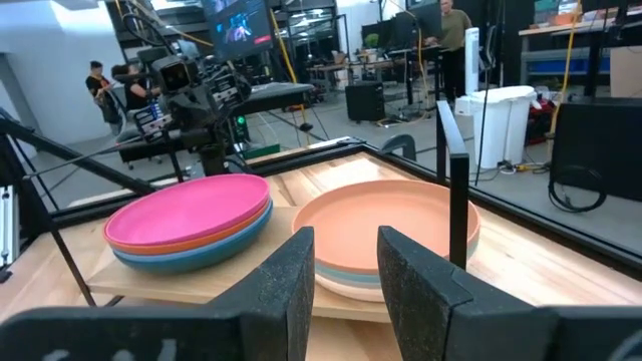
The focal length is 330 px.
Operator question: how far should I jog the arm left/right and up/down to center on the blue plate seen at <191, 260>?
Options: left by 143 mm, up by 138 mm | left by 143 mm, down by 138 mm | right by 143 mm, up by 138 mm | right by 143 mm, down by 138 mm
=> left by 143 mm, down by 138 mm
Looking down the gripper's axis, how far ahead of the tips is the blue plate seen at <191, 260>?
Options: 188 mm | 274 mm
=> 188 mm
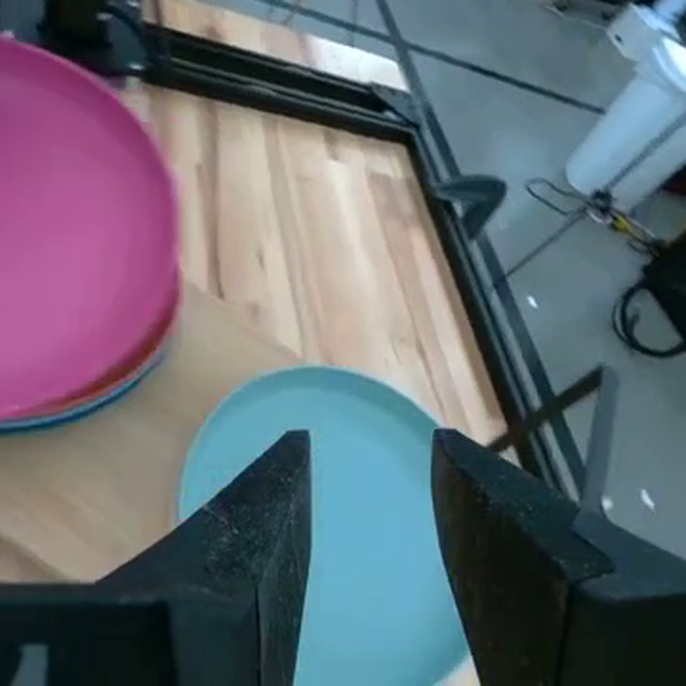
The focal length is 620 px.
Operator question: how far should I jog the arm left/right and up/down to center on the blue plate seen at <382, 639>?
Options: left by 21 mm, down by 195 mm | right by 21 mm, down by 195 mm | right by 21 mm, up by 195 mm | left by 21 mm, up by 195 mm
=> right by 21 mm, down by 195 mm
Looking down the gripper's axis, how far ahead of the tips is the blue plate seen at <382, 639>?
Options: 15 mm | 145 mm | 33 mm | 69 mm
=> 145 mm
